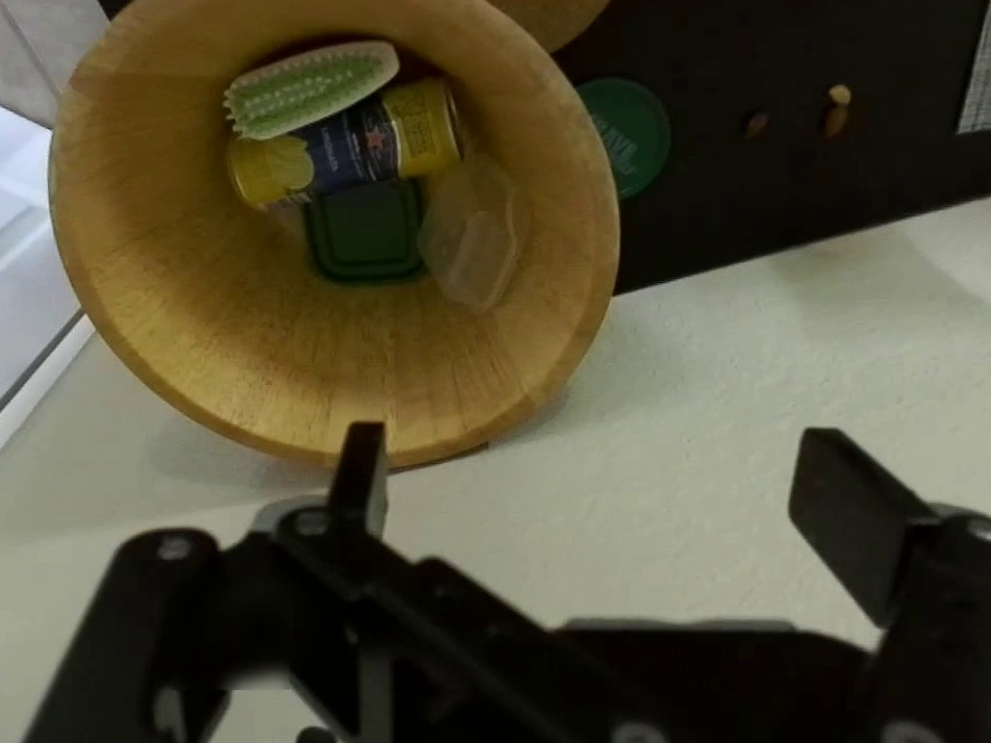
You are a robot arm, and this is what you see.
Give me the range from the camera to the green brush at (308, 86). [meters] 0.441m
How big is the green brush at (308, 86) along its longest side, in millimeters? 107mm
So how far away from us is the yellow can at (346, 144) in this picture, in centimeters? 46.8cm
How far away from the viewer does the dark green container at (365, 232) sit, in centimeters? 55.5cm
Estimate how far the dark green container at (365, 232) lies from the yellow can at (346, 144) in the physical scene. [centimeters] 9.5cm
